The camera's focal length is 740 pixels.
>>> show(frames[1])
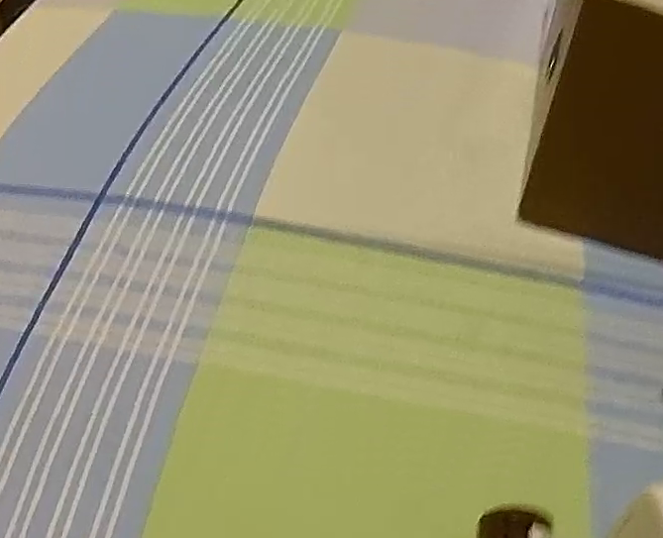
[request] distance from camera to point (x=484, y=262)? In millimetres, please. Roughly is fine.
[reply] I'd say 313 mm.
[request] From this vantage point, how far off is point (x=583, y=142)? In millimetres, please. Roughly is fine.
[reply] Maybe 289 mm.
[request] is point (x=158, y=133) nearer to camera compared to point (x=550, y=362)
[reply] Nope.
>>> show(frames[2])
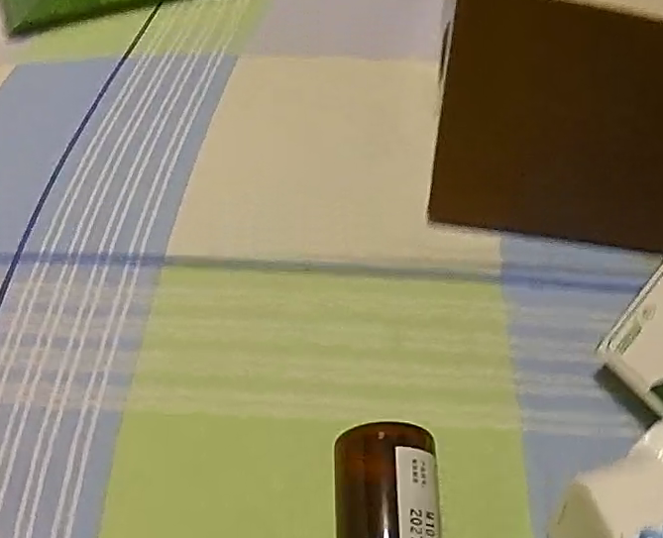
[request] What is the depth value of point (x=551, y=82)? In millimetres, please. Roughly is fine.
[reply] It's 270 mm away.
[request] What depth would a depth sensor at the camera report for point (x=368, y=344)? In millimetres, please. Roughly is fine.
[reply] Point (x=368, y=344) sits about 289 mm away.
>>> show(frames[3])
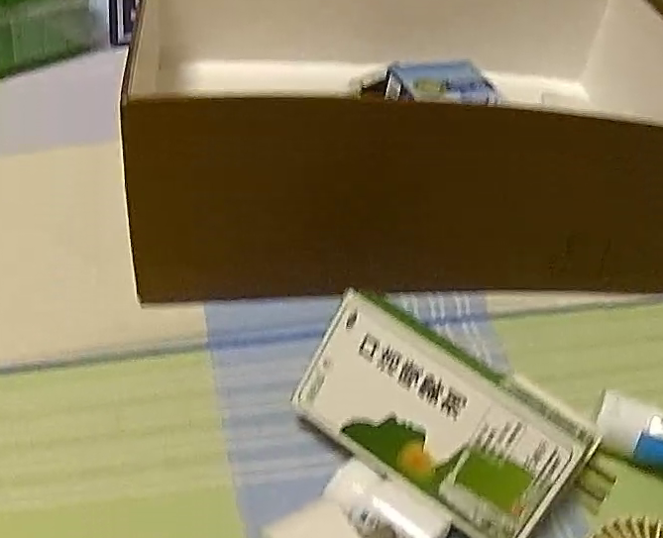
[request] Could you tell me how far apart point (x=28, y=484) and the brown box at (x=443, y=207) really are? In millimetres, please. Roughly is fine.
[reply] About 224 mm apart.
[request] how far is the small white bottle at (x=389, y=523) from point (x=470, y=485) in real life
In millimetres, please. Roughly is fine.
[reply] roughly 35 mm
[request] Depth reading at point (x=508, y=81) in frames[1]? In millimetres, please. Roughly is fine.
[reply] 414 mm, roughly.
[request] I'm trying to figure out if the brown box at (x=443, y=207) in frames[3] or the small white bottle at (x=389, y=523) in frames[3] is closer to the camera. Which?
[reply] the small white bottle
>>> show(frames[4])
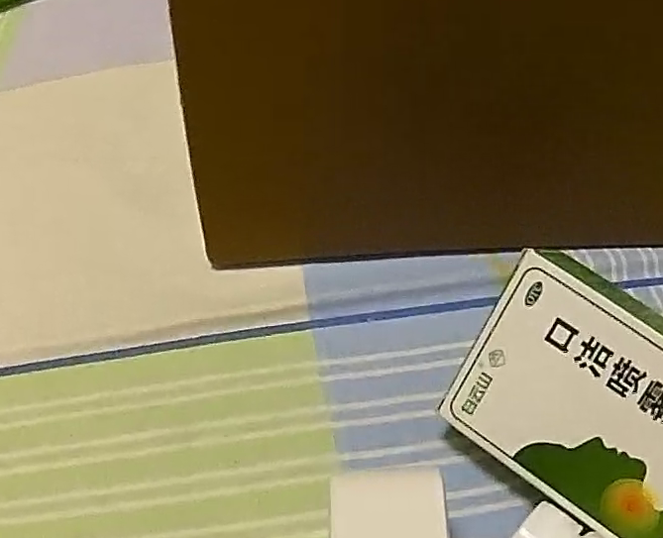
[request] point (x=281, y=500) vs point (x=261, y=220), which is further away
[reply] It would be point (x=261, y=220).
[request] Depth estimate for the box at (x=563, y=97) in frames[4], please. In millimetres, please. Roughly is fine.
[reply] Estimated at 217 mm.
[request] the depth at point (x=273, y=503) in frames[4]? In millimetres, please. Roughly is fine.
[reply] Maybe 208 mm.
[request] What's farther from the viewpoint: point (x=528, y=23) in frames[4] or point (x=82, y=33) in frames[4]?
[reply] Point (x=82, y=33) in frames[4] is farther.
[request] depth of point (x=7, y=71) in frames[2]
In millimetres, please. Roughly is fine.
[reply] About 436 mm.
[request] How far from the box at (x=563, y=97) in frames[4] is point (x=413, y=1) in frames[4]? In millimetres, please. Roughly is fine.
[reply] ~59 mm
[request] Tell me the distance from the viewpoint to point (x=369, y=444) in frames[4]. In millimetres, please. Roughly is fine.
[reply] Roughly 221 mm from the viewpoint.
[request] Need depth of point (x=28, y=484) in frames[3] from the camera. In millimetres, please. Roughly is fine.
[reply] Depth: 287 mm.
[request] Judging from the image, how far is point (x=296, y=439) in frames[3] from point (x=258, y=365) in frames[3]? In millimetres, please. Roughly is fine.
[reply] approx 44 mm
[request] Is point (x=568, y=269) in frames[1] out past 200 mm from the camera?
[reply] Yep.
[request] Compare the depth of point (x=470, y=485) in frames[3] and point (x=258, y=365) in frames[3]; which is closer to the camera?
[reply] Point (x=470, y=485) in frames[3], I think.
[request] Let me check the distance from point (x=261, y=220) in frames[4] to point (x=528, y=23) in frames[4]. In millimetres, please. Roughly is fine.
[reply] Estimated: 108 mm.
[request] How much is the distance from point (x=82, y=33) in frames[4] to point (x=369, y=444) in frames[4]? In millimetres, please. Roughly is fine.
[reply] About 289 mm apart.
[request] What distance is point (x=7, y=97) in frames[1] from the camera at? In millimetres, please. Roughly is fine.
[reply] Close to 384 mm.
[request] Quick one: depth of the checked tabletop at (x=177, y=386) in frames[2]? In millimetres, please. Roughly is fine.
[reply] 273 mm or so.
